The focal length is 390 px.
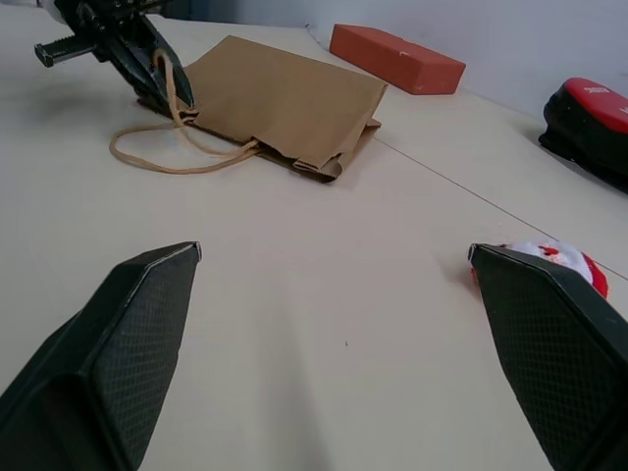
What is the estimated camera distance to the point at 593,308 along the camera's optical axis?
6.3 cm

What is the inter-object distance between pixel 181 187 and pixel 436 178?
0.229 meters

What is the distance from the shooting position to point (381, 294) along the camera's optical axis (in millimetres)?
215

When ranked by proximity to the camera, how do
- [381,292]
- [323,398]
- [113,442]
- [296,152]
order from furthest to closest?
[296,152] → [381,292] → [323,398] → [113,442]

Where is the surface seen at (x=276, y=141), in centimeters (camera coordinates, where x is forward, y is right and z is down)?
(30.9, -2.6, -7.2)

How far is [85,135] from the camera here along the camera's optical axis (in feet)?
0.925

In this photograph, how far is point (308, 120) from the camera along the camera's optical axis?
1.077 feet

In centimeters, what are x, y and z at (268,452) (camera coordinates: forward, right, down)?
(13.7, -1.5, 7.8)

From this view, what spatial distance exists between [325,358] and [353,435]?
3.5cm

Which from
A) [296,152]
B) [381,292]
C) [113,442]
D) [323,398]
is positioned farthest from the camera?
[296,152]

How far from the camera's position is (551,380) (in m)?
0.068

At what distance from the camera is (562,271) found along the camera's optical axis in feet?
0.238

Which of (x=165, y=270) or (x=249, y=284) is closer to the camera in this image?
(x=165, y=270)

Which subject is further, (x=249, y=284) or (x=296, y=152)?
(x=296, y=152)

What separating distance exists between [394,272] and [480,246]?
5.50 inches

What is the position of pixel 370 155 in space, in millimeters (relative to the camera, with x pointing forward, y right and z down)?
(372, 58, -74)

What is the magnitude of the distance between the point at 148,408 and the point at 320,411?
9.9 centimetres

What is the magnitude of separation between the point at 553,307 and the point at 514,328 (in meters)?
0.014

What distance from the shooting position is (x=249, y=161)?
12.08 inches

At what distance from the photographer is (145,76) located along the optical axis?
27.9 cm

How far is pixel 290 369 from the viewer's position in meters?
0.167

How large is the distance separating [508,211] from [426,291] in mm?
162

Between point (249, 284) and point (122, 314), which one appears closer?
point (122, 314)
